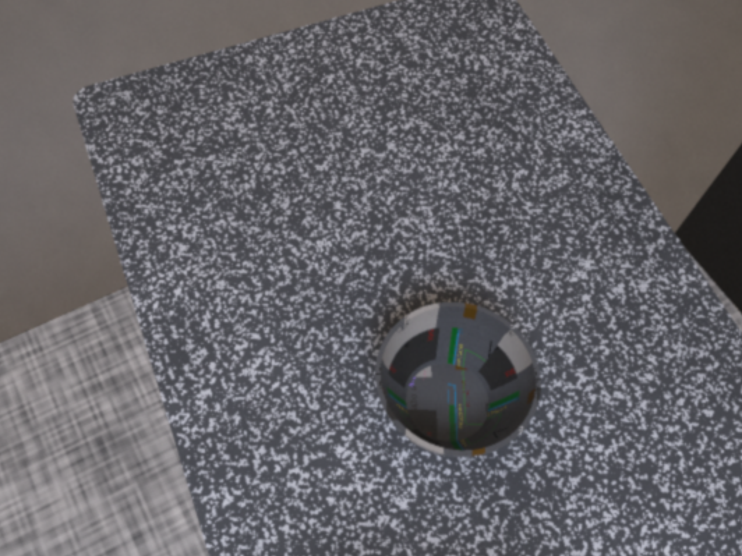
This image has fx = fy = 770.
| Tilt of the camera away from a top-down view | 29° |
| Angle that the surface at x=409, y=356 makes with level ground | 63° |
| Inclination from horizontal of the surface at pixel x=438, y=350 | 61° |
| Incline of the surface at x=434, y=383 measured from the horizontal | 0° |
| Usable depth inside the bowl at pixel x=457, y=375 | 38mm |
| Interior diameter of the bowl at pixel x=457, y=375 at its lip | 77mm |
